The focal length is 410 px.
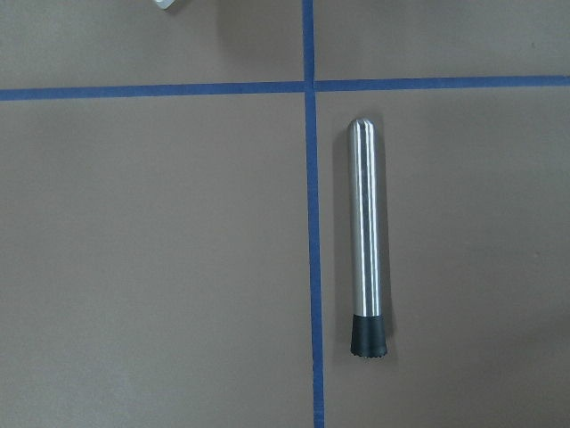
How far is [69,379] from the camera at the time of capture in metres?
0.38

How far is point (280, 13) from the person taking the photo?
0.37 meters

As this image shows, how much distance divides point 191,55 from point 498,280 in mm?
347

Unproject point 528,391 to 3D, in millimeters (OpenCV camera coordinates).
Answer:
(229, 165, 388)

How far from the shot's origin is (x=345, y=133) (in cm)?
37.7

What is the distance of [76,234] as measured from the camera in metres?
0.38

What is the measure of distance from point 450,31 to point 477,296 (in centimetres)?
24.3

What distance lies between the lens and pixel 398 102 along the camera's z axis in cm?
37.6

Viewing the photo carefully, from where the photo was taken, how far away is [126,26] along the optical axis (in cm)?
37.0

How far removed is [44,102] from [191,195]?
156 mm

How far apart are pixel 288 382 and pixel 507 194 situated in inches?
10.49

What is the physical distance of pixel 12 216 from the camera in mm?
374

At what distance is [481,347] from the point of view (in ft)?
1.27

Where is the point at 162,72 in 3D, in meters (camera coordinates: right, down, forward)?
(-0.110, -0.129, 0.372)

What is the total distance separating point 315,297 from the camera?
382 mm

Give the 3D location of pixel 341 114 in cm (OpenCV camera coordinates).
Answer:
(5.1, -9.2, 37.6)

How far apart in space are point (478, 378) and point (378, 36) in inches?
12.96

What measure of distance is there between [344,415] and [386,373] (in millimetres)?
55
